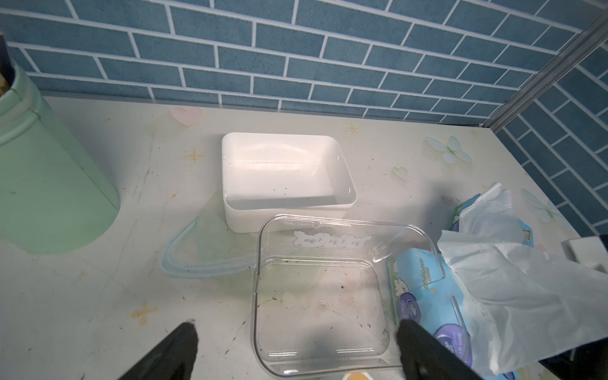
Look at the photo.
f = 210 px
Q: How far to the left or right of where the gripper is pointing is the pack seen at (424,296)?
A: For the pack seen at (424,296): 14 cm right.
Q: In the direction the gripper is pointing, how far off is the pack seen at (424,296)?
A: Approx. 11 cm.
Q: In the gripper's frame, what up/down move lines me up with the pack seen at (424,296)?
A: Shift 11 cm down.
